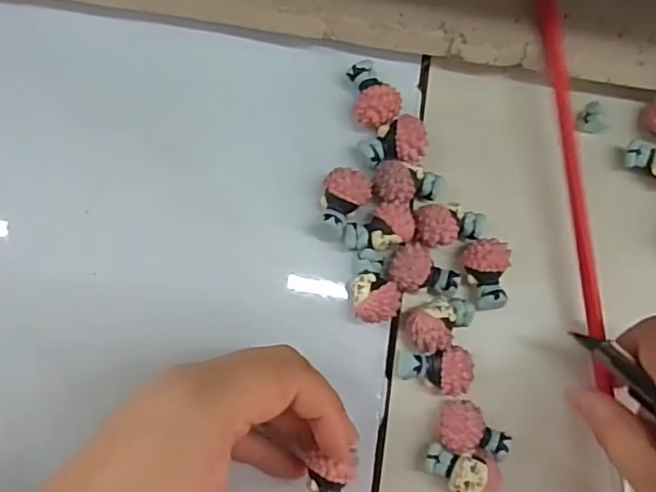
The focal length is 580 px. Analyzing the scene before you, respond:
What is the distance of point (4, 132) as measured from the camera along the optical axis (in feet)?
0.796

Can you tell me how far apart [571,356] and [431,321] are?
0.224ft

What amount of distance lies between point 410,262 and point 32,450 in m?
0.164

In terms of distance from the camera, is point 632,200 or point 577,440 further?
point 632,200

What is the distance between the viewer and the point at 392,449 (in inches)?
9.50

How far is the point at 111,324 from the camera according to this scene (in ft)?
0.786

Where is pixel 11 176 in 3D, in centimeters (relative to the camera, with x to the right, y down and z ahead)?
(-13.4, -3.0, 24.2)

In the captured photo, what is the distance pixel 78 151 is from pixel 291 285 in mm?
109

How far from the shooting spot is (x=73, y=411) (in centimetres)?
22.8

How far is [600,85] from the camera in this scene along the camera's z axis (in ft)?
0.871

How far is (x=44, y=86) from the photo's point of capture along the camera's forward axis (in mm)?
245

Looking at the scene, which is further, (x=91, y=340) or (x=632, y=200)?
(x=632, y=200)

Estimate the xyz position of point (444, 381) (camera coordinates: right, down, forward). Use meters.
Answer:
(0.046, 0.054, 0.232)

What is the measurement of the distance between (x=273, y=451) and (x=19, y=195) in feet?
0.493

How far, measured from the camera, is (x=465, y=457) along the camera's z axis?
0.757ft

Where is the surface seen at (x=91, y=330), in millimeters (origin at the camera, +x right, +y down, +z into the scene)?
(-98, 35, 237)

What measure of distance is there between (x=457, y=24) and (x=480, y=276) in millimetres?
110

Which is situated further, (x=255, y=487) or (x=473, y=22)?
(x=473, y=22)

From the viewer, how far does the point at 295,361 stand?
194mm

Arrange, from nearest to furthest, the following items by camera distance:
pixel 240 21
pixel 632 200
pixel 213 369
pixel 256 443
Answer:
pixel 213 369, pixel 256 443, pixel 240 21, pixel 632 200

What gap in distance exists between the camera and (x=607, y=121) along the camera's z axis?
27.1cm

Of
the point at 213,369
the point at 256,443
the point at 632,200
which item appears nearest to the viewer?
the point at 213,369

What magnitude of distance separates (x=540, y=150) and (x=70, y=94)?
210 mm
